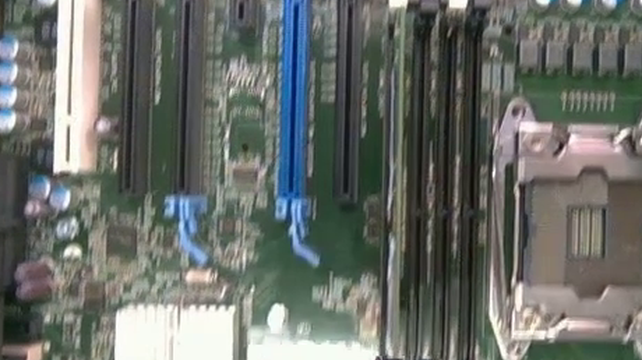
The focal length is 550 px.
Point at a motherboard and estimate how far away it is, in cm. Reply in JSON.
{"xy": [455, 103], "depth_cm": 21.6}
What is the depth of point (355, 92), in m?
0.211
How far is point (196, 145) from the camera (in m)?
0.214
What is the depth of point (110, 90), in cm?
21.4
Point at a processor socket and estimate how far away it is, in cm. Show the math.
Pixel: (585, 194)
Opposite edges: (591, 124), (591, 341)
Span in the image = 341 − 124 = 217 px
True span ≈ 8.5 cm
Depth = focal length × true span / span in the image = 550 × 8.5 / 217 = 21.5 cm
